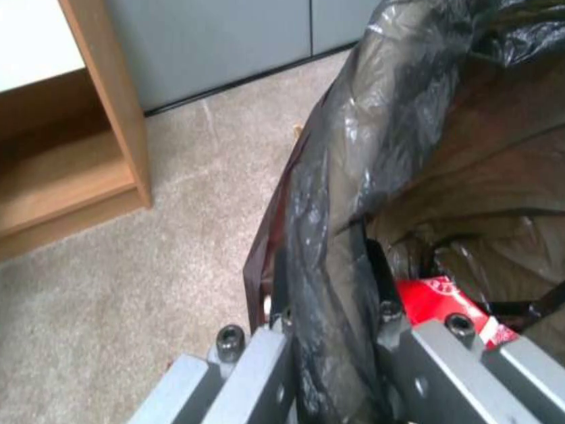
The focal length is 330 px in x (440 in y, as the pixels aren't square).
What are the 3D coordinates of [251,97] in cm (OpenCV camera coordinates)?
(-9.4, -26.3, 103.4)

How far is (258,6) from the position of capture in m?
0.960

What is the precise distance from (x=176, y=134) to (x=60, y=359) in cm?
51.8

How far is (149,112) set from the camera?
40.51 inches

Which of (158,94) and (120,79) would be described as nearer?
(120,79)

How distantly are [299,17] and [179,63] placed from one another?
1.220 ft

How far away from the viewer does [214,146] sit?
0.918 m

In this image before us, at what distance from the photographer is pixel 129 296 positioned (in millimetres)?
682

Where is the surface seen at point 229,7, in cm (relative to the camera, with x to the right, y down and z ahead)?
(-14.5, -42.6, 93.6)

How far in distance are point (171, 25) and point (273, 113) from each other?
0.324 metres

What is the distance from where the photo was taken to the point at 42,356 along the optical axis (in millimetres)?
628

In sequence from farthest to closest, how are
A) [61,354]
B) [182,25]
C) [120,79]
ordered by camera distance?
[182,25] → [120,79] → [61,354]

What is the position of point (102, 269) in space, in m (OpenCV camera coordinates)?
(-0.387, 0.093, 0.727)

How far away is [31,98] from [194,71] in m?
0.420

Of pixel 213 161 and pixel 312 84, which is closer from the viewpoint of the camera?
pixel 213 161

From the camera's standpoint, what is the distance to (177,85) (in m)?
1.012

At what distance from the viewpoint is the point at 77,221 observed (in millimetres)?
780

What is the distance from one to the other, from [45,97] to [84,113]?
0.091 m

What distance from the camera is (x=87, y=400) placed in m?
0.574

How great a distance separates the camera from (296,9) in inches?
39.40

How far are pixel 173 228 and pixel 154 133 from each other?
31.3 cm

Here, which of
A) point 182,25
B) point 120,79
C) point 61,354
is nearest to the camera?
point 61,354

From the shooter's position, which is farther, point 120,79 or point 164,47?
point 164,47
